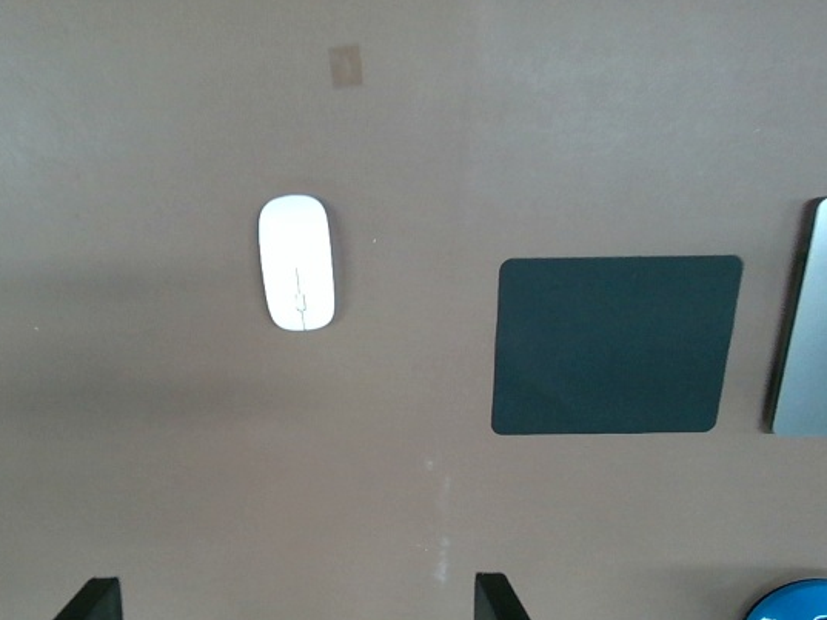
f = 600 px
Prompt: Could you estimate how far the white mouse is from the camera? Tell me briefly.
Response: 48.6 centimeters from the camera.

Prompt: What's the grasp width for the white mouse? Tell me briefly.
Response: Approximately 5.7 centimeters.

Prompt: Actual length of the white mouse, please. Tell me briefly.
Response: Maybe 11.2 centimeters.

